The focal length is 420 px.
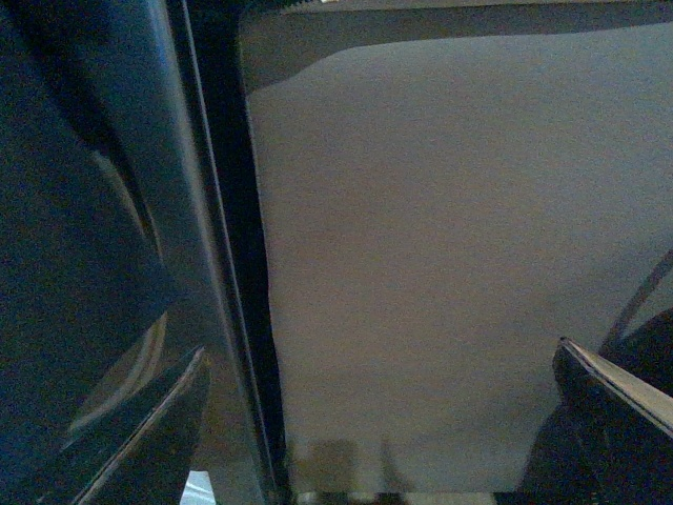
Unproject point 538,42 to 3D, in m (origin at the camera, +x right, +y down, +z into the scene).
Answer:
(0.104, -0.111, 0.214)

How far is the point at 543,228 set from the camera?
10.77 inches

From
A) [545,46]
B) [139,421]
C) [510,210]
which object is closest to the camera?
[139,421]

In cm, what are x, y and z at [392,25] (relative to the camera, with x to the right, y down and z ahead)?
(2.8, -11.7, 21.0)

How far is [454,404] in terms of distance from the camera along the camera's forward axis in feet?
1.221

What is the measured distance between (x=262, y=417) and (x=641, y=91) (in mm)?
370

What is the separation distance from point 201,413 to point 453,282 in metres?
0.232

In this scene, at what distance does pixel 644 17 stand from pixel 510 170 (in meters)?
0.095

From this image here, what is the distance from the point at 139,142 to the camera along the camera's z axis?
22.8 cm

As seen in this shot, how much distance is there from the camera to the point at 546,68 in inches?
8.71

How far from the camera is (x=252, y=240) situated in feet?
0.951

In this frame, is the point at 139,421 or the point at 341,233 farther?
the point at 341,233

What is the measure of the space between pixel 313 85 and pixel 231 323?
6.94 inches

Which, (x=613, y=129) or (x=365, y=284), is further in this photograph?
(x=365, y=284)

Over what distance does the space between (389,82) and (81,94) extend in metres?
0.161

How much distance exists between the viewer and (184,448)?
89 millimetres

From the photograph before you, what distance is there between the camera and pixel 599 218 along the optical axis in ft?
0.882

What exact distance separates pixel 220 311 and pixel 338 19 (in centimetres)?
19.9

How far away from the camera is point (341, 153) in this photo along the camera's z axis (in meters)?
0.247

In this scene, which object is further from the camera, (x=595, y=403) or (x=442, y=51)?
(x=442, y=51)

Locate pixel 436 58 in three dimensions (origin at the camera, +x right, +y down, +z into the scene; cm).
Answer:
(5.2, -10.4, 21.8)

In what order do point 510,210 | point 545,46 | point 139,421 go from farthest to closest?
point 510,210 → point 545,46 → point 139,421

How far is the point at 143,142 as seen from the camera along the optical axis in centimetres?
22.8
